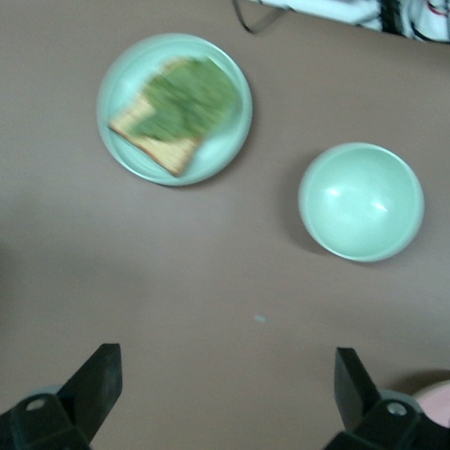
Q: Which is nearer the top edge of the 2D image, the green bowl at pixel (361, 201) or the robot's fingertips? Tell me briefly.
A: The green bowl at pixel (361, 201) is nearer the top of the 2D image than the robot's fingertips.
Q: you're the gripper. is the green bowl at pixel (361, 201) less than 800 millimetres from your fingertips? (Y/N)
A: Y.
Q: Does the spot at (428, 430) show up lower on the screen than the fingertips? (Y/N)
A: Y.
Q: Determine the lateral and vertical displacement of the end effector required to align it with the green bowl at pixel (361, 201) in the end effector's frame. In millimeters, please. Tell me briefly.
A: Shift 147 millimetres right and 71 millimetres up.
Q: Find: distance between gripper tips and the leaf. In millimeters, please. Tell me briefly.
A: I'd put it at 391 millimetres.
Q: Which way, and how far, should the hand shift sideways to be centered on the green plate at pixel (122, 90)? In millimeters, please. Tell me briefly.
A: Close to 166 millimetres left.
